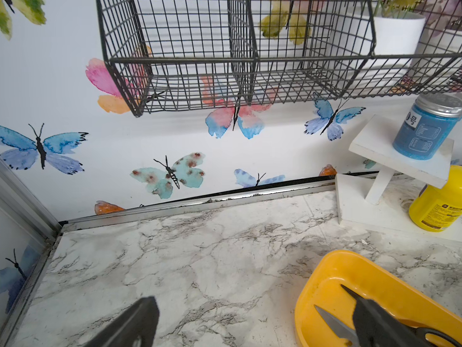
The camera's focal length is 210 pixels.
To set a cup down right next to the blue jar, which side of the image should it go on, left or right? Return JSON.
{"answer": "right"}
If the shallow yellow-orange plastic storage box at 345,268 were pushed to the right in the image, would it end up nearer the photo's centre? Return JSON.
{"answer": "no"}
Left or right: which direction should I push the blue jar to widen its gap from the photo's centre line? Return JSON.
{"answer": "right"}
